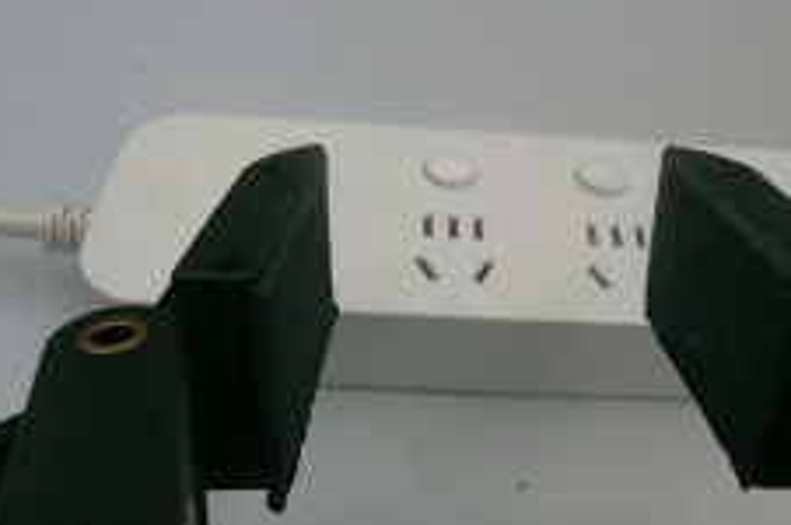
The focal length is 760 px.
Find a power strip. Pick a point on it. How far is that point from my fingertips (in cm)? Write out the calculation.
Where the fingertips would meet: pixel (509, 255), depth ≈ 11.2 cm
Power strip: pixel (488, 222), depth ≈ 19.5 cm
Forward = object depth - fingertip depth = 19.5 - 11.2 = 8.3 cm
Right of the fingertips ≈ 0.2 cm
Down from the fingertips ≈ -0.7 cm
Distance = √(forward² + right² + down²) = √(8.3² + 0.2² + (-0.7)²) = 8.3 cm
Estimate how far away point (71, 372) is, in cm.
6.9
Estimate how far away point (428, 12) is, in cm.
32.3
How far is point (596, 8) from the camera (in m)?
0.34
